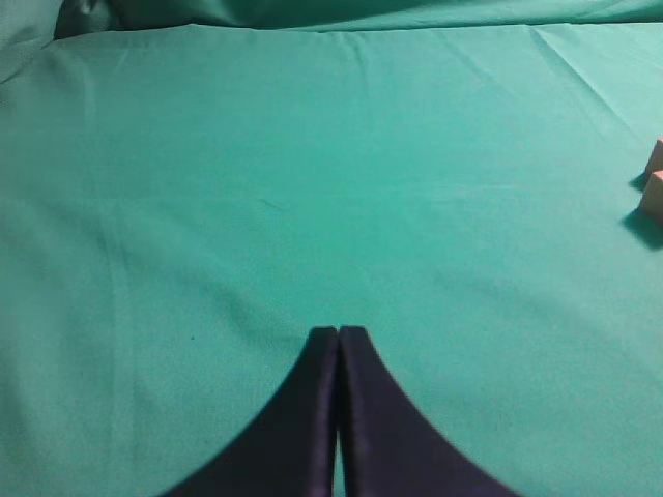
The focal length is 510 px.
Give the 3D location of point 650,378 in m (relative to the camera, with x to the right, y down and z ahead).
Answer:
(0.160, 0.074, 0.259)

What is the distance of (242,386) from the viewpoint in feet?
0.87

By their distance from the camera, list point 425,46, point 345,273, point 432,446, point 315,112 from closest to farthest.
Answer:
point 432,446
point 345,273
point 315,112
point 425,46

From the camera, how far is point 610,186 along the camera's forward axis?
1.255 ft

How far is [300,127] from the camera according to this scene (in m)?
0.46

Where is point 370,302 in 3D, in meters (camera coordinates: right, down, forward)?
(0.023, 0.043, 0.305)

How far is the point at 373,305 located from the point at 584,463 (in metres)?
0.13

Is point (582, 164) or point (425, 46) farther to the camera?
point (425, 46)

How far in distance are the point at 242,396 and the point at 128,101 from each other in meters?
0.36

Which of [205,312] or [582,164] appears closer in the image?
[205,312]

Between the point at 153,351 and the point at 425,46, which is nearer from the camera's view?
the point at 153,351

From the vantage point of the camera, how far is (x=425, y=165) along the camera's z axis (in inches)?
16.17

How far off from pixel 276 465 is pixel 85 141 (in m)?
0.46

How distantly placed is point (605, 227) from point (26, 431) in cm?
36.4

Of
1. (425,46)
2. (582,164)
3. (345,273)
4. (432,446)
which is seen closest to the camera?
(432,446)

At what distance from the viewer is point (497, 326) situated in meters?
0.29

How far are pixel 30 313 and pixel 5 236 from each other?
8.4 centimetres

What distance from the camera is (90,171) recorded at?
0.42m

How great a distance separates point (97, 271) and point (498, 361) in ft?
0.83

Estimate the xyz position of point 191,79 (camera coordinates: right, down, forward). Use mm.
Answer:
(-148, -161, 541)

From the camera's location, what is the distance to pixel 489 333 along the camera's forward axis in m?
0.28

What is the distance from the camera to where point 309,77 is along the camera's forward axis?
535 mm

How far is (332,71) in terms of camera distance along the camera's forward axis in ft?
1.78
